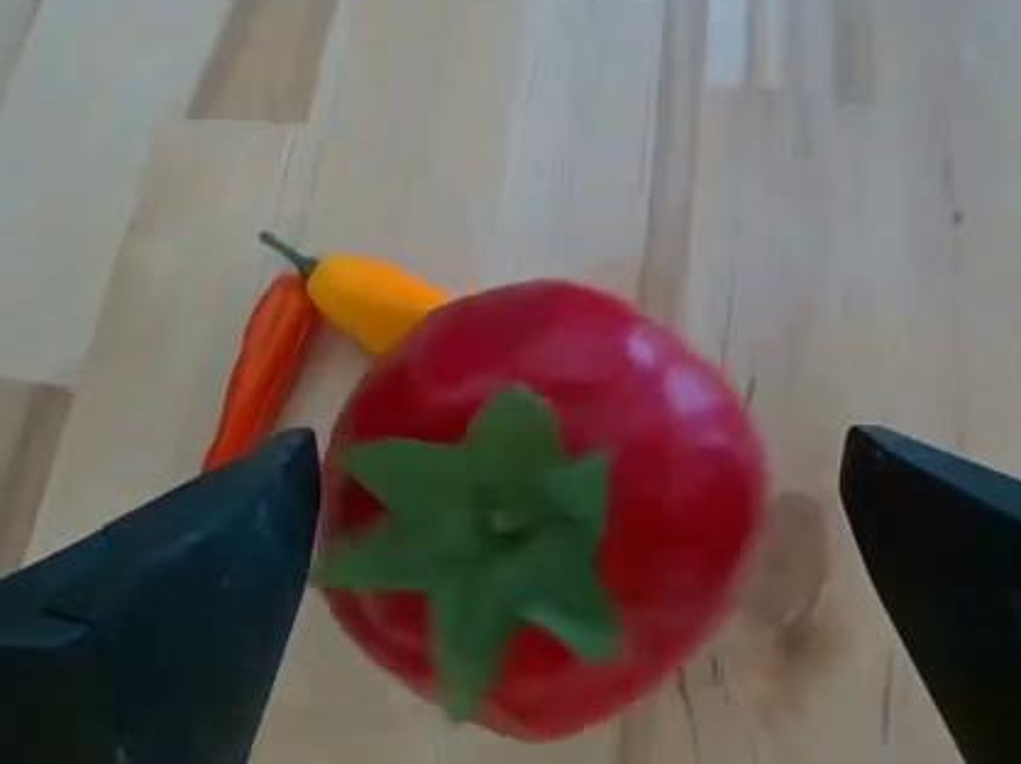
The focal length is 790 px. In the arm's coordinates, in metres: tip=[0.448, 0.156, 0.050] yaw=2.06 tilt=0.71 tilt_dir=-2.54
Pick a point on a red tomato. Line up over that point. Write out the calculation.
Red tomato: pixel (558, 338)
Going straight down, the gripper lands at: (596, 463)
Error right in the picture ≈ -0.004 m
Error up in the picture ≈ 0.014 m
Picture right, in the arm's axes = (cos(yaw), sin(yaw)) = (cos(2.06), sin(2.06)) = (-0.470, 0.883)
Picture up, in the arm's axes = (-sin(yaw), cos(yaw)) = (-0.883, -0.470)
Move = error right × picture right + error up × picture up = -0.004 × (-0.470, 0.883) + 0.014 × (-0.883, -0.470) = (-0.010, -0.010) m
Target = tip + move = (0.448, 0.156) + (-0.010, -0.010) = (0.438, 0.146) m
Length of the move = √((-0.010)² + (-0.010)²) = 0.014 m
Already lined up (within 0.02 m)? 0.014 < 0.02, so yes
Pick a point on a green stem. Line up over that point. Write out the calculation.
Green stem: pixel (274, 242)
Going straight down, the gripper lands at: (596, 463)
Error right in the picture ≈ -0.071 m
Error up in the picture ≈ 0.060 m
Picture right, in the arm's axes = (cos(yaw), sin(yaw)) = (cos(2.06), sin(2.06)) = (-0.470, 0.883)
Picture up, in the arm's axes = (-sin(yaw), cos(yaw)) = (-0.883, -0.470)
Move = error right × picture right + error up × picture up = -0.071 × (-0.470, 0.883) + 0.060 × (-0.883, -0.470) = (-0.020, -0.091) m
Target = tip + move = (0.448, 0.156) + (-0.020, -0.091) = (0.428, 0.065) m
Length of the move = √((-0.020)² + (-0.091)²) = 0.093 m
Already lined up (within 0.02 m)? 0.093 ≥ 0.02, so no
